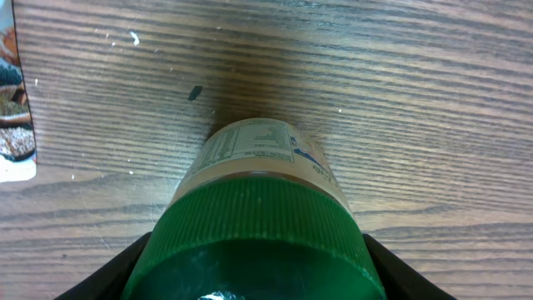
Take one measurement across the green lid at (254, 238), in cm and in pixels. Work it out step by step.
Physical size ≈ 5.8 cm
Opposite edges: (150, 238), (362, 238)
Size in pixels = 362 - 150 = 212 px
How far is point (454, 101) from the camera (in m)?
0.12
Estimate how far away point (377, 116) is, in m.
0.13
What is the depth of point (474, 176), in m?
0.14
